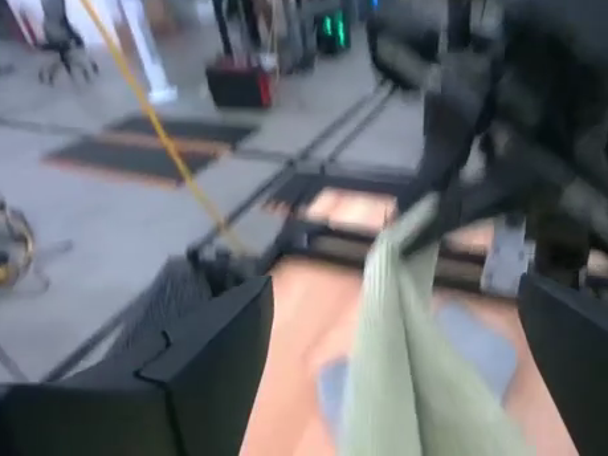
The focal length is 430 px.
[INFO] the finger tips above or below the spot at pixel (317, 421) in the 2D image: above
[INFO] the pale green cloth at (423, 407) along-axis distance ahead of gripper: 2.6 cm
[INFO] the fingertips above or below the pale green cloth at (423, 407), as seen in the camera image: above
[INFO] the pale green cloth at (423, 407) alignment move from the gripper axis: right by 1.3 cm; down by 6.0 cm
